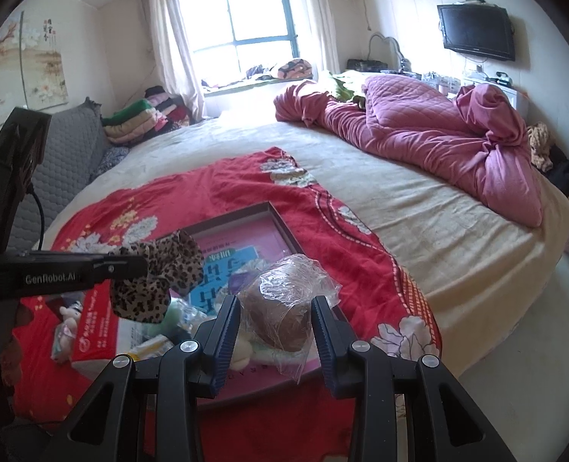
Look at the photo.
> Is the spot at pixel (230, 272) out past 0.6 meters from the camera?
no
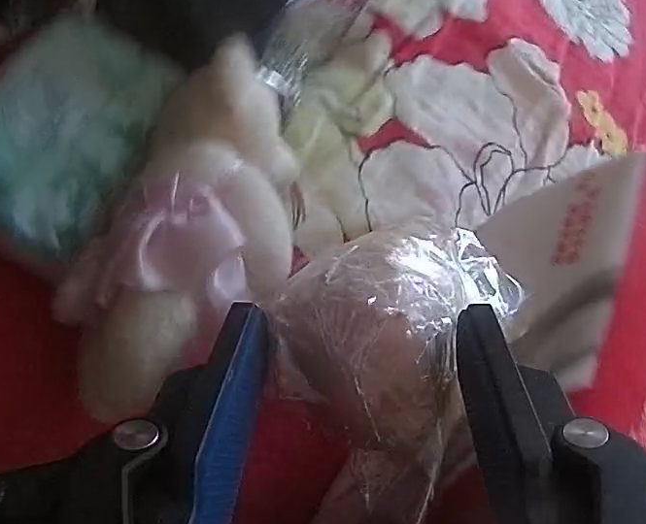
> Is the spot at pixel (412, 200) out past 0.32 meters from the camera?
no
